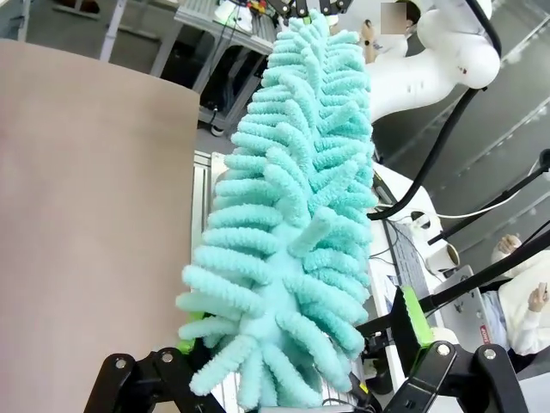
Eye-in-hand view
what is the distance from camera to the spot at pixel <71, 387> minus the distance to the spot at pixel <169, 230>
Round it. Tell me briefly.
Something like -24cm.
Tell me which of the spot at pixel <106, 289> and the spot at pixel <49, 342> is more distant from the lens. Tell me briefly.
Farther: the spot at pixel <106, 289>
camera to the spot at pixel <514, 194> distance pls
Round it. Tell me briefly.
92cm from the camera.
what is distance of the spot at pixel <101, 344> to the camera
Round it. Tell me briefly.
36cm from the camera.
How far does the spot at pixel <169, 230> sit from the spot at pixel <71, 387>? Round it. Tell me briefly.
Close to 32cm.
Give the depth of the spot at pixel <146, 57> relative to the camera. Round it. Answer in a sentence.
It's roughly 204cm from the lens.
